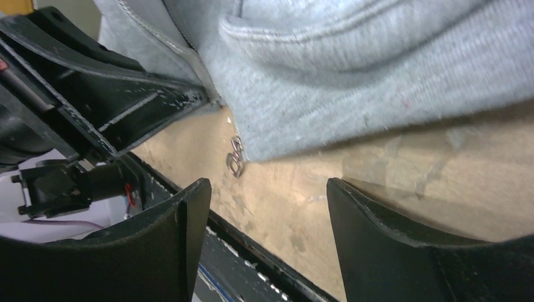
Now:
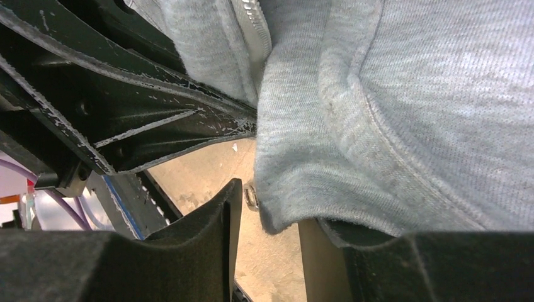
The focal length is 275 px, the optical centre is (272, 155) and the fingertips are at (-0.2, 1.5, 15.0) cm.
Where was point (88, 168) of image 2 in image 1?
[100, 153]
